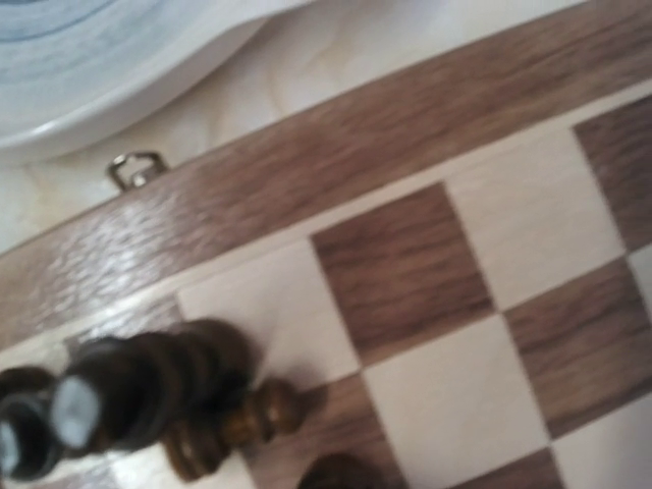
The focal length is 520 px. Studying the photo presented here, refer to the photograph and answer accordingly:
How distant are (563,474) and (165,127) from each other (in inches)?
5.13

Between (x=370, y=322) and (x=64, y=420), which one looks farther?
(x=370, y=322)

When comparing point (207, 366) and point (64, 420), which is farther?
point (207, 366)

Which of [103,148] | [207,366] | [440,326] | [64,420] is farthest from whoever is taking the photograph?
[103,148]

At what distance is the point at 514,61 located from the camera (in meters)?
0.107

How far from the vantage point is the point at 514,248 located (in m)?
0.104

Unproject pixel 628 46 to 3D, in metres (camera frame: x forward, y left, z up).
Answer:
(0.104, -0.070, 0.045)

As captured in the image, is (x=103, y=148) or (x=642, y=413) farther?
(x=103, y=148)

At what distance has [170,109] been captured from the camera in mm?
139

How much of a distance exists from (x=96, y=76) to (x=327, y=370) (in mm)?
99

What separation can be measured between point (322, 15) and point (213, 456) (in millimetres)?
114

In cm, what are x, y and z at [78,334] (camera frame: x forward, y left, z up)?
(11.1, 5.5, -2.0)

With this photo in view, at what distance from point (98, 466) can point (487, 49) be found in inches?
5.04

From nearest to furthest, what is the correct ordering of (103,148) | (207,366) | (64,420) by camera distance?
1. (64,420)
2. (207,366)
3. (103,148)

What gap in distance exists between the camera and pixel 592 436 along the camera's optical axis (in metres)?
0.098

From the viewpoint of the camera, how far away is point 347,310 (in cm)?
10.6

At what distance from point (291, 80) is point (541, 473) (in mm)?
113

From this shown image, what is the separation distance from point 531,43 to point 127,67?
10.2cm

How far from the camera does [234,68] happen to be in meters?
0.138

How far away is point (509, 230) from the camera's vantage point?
10.4 cm

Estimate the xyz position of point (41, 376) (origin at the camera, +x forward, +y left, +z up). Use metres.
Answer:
(0.109, 0.064, -0.030)

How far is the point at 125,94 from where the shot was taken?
11.3 cm

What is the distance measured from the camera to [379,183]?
107 millimetres
